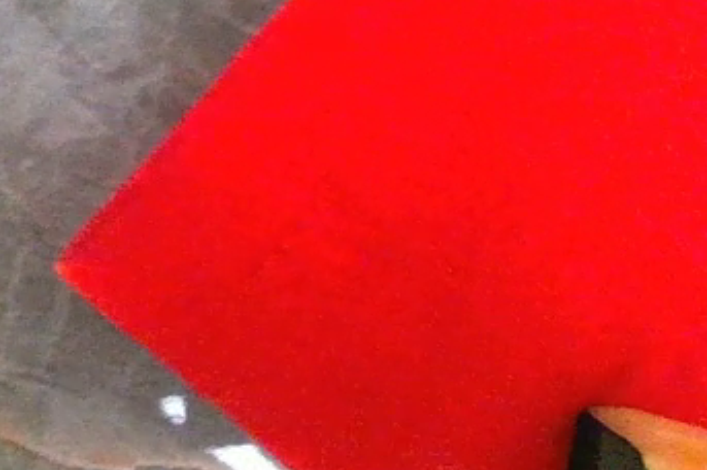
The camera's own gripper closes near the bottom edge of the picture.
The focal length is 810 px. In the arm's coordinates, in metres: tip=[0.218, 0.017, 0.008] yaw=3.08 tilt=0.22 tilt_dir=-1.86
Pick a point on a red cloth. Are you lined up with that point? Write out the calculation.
Red cloth: pixel (561, 151)
Going straight down, the gripper lands at: (247, 452)
Offset right in the image ≈ 0.034 m
Offset up in the image ≈ 0.035 m
Image right, in the arm's axes = (cos(yaw), sin(yaw)) = (cos(3.08), sin(3.08)) = (-0.998, 0.062)
Image up, in the arm's axes = (-sin(yaw), cos(yaw)) = (-0.062, -0.998)
Move = offset right · image right + offset up · image up = 0.034 · (-0.998, 0.062) + 0.035 · (-0.062, -0.998) = (-0.036, -0.033) m
New position = tip + move = (0.218, 0.017) + (-0.036, -0.033) = (0.182, -0.016) m
Length of the move = √((-0.036)² + (-0.033)²) = 0.049 m
Lined up (within 0.02 m)? 0.049 ≥ 0.02, so no
